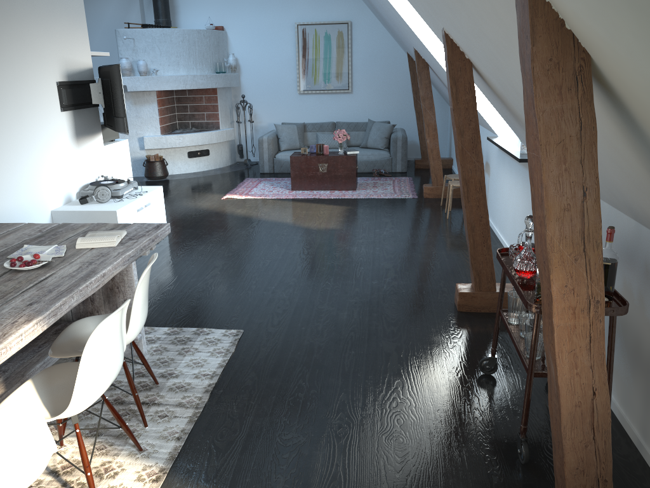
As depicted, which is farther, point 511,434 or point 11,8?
point 11,8

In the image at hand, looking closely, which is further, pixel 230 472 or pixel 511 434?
pixel 511 434

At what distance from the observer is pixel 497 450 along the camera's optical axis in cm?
251

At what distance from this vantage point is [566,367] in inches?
67.8

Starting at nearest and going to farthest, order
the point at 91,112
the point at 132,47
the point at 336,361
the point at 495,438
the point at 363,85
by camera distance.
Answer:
the point at 495,438, the point at 336,361, the point at 91,112, the point at 132,47, the point at 363,85

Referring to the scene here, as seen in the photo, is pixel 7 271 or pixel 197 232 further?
pixel 197 232

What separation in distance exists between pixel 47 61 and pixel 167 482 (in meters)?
4.02

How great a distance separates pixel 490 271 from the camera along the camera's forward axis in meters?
3.83

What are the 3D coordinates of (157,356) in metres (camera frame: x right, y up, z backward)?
(-1.01, -0.68, -3.41)

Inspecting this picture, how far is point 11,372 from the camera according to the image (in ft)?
9.15

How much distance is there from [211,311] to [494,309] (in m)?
2.00

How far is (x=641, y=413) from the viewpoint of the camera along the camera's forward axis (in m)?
2.49

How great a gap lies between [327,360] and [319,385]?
10.8 inches

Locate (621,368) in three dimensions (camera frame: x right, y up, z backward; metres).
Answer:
(1.42, -0.60, -2.70)

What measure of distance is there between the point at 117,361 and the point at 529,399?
1.71 meters

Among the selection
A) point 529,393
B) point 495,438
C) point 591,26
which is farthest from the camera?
point 495,438

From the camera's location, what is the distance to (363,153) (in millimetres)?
9151

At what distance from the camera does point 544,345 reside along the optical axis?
6.04ft

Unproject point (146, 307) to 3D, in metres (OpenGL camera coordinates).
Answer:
(-0.87, -0.31, -2.76)

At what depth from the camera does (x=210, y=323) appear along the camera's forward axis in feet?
12.7

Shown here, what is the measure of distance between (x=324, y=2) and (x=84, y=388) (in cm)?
895

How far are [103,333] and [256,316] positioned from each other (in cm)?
189

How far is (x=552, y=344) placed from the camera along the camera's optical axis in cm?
172
